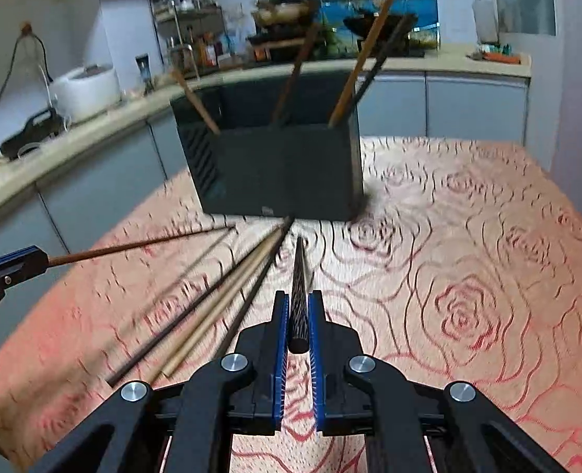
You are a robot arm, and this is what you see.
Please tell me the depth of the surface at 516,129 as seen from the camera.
Somewhere near 0.899 meters.
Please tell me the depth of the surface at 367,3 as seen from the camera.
Somewhere near 1.260 meters.
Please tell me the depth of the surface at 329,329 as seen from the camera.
Somewhere near 0.098 meters.
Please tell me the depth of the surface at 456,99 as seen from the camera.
Somewhere near 0.938 meters.
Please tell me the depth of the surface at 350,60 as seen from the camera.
Somewhere near 1.025 meters.
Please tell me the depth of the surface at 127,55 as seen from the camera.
Somewhere near 1.129 meters.
